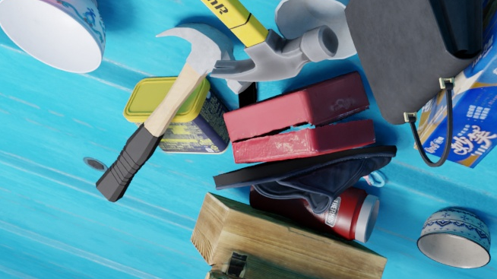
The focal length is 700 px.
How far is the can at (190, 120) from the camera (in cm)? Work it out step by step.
Edge pixels: (123, 110), (227, 110)
Real span parallel to the image plane ≈ 15.6 cm
Span in pixels = 227 - 123 = 104 px
Depth = focal length * real span / span in pixels = 700 * 15.6 / 104 = 105.0 cm
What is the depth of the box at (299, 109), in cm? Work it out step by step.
Edge pixels: (229, 139), (368, 106)
Real span parallel to the image plane ≈ 18.3 cm
Span in pixels = sqrt((368 - 229)^2 + (139 - 106)^2) = 143 px
Depth = focal length * real span / span in pixels = 700 * 18.3 / 143 = 89.6 cm
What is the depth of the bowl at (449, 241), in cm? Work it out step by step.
Edge pixels: (416, 241), (490, 241)
Real span parallel to the image plane ≈ 11.7 cm
Span in pixels = 490 - 416 = 74 px
Depth = focal length * real span / span in pixels = 700 * 11.7 / 74 = 110.7 cm
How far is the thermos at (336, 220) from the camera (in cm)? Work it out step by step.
Edge pixels: (250, 188), (374, 227)
Real span parallel to the image plane ≈ 21.2 cm
Span in pixels = sqrt((374 - 250)^2 + (227 - 188)^2) = 130 px
Depth = focal length * real span / span in pixels = 700 * 21.2 / 130 = 114.2 cm
